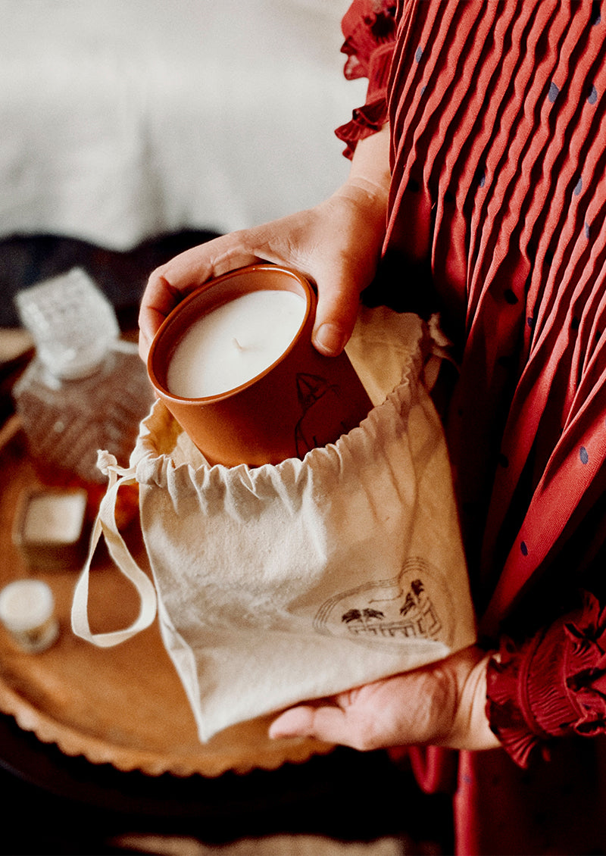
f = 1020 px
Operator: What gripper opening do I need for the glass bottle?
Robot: roughly 106 millimeters
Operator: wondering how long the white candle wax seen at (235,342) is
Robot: roughly 72 millimeters
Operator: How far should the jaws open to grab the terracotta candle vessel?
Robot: roughly 84 millimeters
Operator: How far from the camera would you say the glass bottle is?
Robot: roughly 818 millimeters
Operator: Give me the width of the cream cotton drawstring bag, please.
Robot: roughly 175 millimeters
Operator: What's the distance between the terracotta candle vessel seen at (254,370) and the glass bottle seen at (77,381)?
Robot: roughly 411 millimeters
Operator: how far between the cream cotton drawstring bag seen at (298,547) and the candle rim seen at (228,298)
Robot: roughly 122 millimeters
